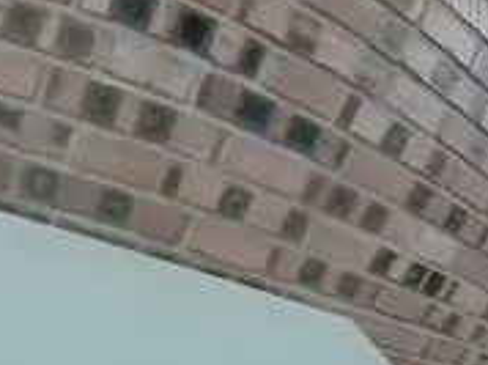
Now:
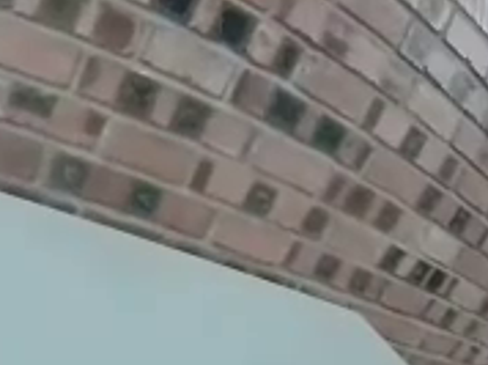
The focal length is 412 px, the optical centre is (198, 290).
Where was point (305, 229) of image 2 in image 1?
[285, 232]
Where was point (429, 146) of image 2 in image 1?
[413, 142]
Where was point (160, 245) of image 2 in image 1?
[135, 253]
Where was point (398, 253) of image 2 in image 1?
[390, 256]
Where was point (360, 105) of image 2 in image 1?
[334, 102]
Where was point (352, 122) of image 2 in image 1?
[327, 119]
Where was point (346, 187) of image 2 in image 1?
[327, 188]
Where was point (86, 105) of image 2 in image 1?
[52, 116]
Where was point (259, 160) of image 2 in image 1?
[230, 163]
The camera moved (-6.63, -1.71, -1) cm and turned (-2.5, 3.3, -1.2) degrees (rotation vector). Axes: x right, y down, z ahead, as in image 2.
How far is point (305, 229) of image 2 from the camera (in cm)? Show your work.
Match in image 1: (285, 232)
Lens distortion: small
With the camera's turn undone = (285, 232) rotated by (2.5, -3.3, 1.2) degrees = (262, 216)
Disparity in x = 262 − 305 = -43 px
Pixels from centre = 262 − 198 = 64 px
Depth = (focal length × move right − pixels from centre × move ahead) / disparity = (412 × (-6.63) − 64 × (-1)) / (-43) = (-2731.56 − (-64)) / (-43) = -2667.56 / (-43) = 62.0 cm
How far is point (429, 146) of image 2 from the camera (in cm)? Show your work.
Match in image 1: (413, 142)
Lens distortion: too large to triangulate
Estimated depth ≈ 58.8 cm
